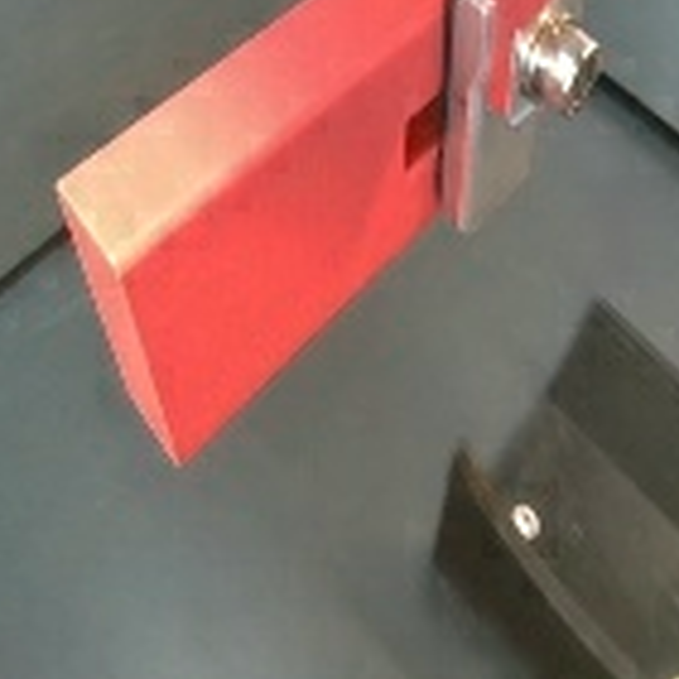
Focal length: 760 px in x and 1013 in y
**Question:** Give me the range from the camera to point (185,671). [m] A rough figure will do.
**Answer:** 0.30 meters

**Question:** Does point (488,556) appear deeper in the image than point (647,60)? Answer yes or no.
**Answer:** no

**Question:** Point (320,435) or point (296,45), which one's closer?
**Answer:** point (296,45)

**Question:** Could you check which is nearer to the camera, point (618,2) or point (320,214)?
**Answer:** point (320,214)

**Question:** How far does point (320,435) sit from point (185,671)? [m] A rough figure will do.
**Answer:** 0.09 meters

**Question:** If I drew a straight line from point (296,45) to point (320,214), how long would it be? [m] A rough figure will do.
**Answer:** 0.02 meters

